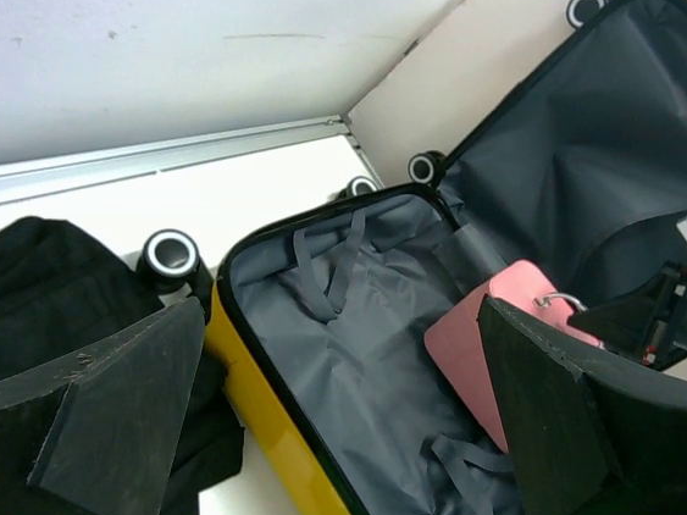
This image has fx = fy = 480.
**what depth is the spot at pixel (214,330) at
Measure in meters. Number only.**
0.456

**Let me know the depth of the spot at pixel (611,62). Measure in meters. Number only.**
0.606

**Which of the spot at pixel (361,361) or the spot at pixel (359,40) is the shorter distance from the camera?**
spot at pixel (361,361)

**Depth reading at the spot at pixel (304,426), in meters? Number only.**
0.403

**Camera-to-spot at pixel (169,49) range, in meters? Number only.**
0.507

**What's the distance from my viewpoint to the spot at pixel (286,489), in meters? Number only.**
0.474

